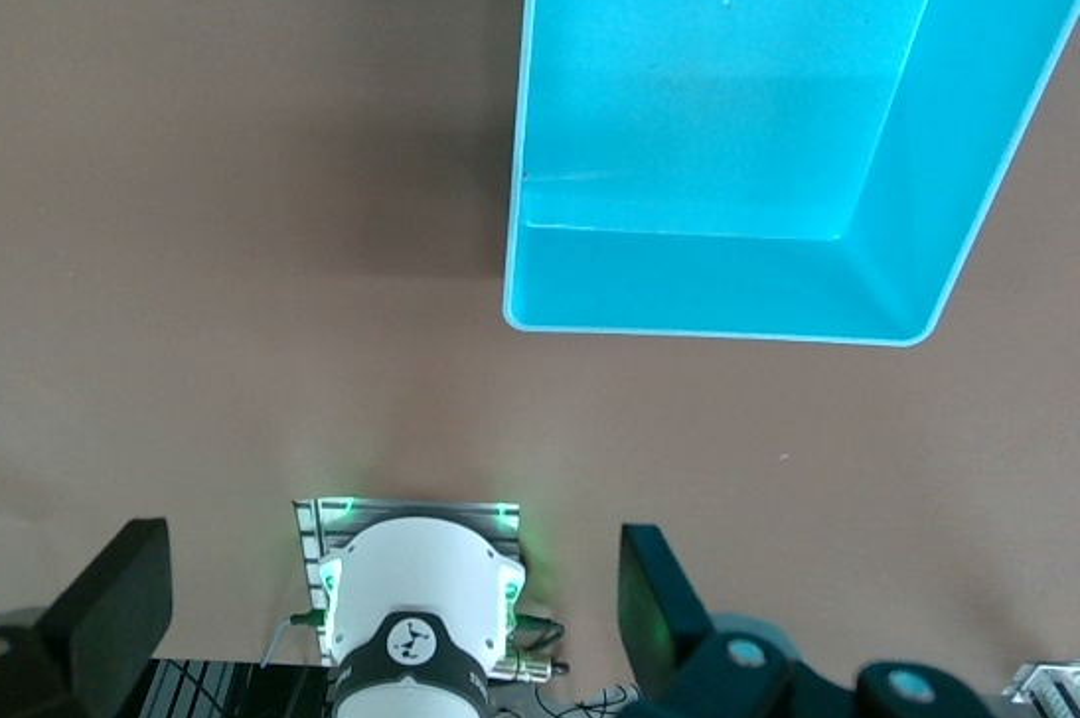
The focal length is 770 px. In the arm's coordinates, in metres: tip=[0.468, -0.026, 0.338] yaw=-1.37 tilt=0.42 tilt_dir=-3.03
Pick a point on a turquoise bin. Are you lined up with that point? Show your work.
Turquoise bin: at (800, 14)
Spot straight below the gripper: (451, 74)
Offset right in the image ≈ 0.197 m
Offset up in the image ≈ 0.035 m
Image right, in the arm's axes = (cos(yaw), sin(yaw)) = (cos(-1.37), sin(-1.37)) = (0.199, -0.980)
Image up, in the arm's axes = (-sin(yaw), cos(yaw)) = (0.980, 0.199)
Move = offset right × image right + offset up × image up = 0.197 × (0.199, -0.980) + 0.035 × (0.980, 0.199) = (0.074, -0.186) m
Target = tip + move = (0.468, -0.026) + (0.074, -0.186) = (0.542, -0.212) m
Length of the move = √(0.074² + (-0.186)²) = 0.200 m
Lined up (within 0.02 m)? 0.200 ≥ 0.02, so no
